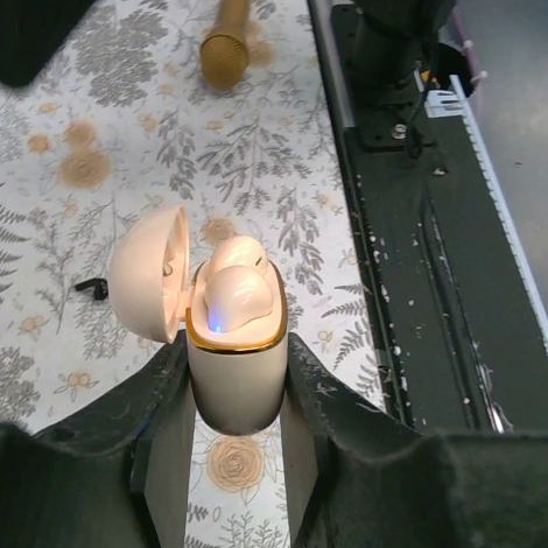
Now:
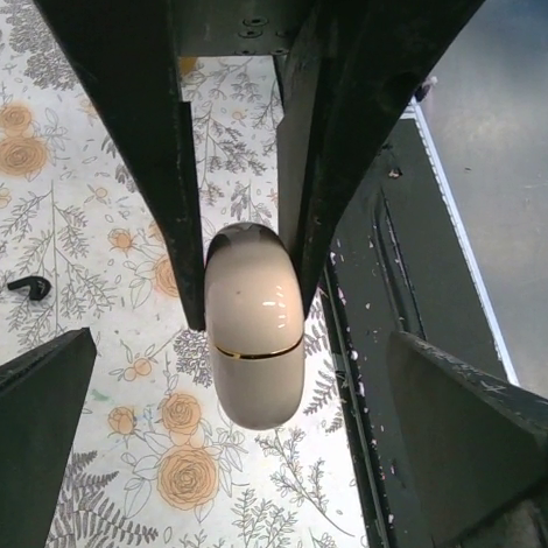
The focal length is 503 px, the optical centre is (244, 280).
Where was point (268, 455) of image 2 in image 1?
hidden
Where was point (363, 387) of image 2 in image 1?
[405, 382]
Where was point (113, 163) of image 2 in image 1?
[167, 173]
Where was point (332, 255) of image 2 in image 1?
[376, 254]
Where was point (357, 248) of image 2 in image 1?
[401, 246]
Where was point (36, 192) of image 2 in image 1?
[99, 202]
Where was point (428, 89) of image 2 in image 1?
[477, 84]
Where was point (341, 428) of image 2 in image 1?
hidden
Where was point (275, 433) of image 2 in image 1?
hidden
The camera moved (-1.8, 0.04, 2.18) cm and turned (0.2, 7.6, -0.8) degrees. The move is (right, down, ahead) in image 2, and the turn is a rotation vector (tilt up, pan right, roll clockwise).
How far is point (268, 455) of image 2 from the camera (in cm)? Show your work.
Match in image 1: hidden, so can't triangulate
Depth ≈ 34.0 cm
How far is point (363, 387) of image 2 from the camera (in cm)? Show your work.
Match in image 1: (405, 382)
Lens distortion: small
Corrected for the turn = (405, 382) rotated by (-0.2, -7.6, 0.8) degrees = (333, 382)
Disparity in x = 333 - 363 = -30 px
Pixels from centre = 333 - 244 = 89 px
Depth = (focal length · move right - pixels from centre · move ahead) / disparity = (503 · (-1.8) - 89 · 2.18) / (-30) = (-905.4 - 194.02) / (-30) = -1099.42 / (-30) = 36.6 cm
